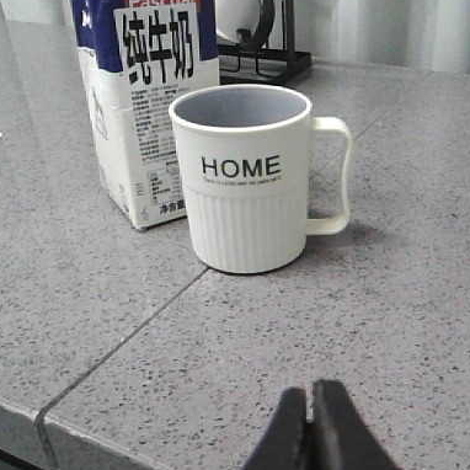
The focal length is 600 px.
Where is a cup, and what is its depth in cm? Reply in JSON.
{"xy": [241, 135], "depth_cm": 32.4}
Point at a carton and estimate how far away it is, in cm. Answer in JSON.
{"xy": [147, 35], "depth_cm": 35.7}
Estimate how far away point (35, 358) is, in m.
0.32
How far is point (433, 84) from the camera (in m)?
0.70
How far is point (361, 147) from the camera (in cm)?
55.1
